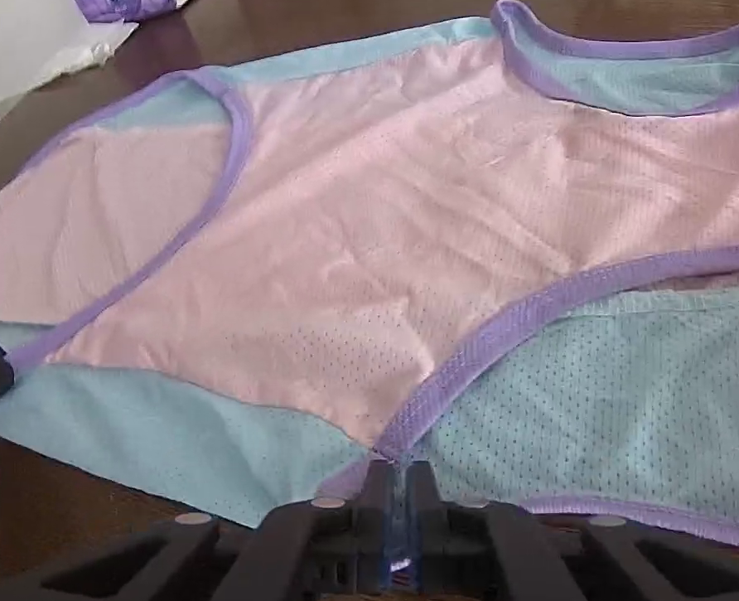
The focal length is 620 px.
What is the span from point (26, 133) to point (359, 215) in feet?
1.404

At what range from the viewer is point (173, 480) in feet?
0.651

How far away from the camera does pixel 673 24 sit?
0.951 ft

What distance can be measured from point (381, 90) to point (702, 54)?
0.167m

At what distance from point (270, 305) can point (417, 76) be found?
0.512 feet

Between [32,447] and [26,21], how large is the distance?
1.115 metres

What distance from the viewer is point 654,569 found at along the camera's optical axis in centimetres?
6.8

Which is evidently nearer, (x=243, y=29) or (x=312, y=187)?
(x=312, y=187)

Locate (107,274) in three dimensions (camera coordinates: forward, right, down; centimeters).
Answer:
(28.7, -13.0, -1.3)

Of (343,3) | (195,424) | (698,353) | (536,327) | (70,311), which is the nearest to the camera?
(698,353)

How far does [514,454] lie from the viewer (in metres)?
0.167

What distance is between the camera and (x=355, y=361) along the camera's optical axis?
203 millimetres

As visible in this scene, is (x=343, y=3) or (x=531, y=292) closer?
(x=531, y=292)

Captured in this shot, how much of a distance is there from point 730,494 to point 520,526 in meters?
0.090

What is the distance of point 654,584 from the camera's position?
0.212 feet

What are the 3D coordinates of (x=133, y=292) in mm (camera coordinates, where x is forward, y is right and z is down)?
(269, -108, -4)

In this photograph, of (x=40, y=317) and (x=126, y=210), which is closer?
(x=40, y=317)

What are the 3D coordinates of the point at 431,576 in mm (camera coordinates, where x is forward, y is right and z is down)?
(92, 10, 44)

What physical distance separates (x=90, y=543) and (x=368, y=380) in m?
0.117

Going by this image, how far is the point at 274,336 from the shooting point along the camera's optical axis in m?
0.222

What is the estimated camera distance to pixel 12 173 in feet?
1.474

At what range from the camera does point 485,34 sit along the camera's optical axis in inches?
12.49

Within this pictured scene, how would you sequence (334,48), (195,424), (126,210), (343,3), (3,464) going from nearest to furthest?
1. (195,424)
2. (3,464)
3. (126,210)
4. (334,48)
5. (343,3)
